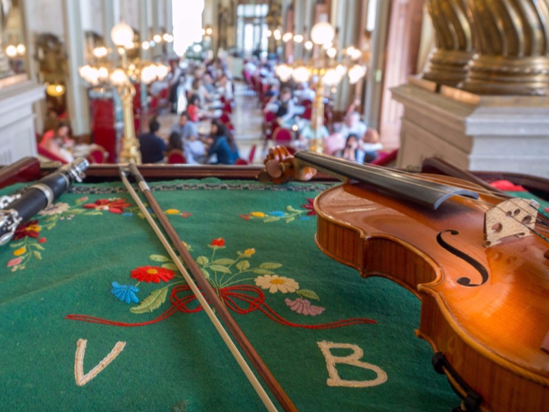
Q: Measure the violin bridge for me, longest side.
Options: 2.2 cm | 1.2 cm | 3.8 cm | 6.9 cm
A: 3.8 cm
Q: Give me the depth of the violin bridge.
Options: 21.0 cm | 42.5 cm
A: 42.5 cm
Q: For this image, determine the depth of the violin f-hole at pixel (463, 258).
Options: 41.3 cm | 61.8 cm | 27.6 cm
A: 41.3 cm
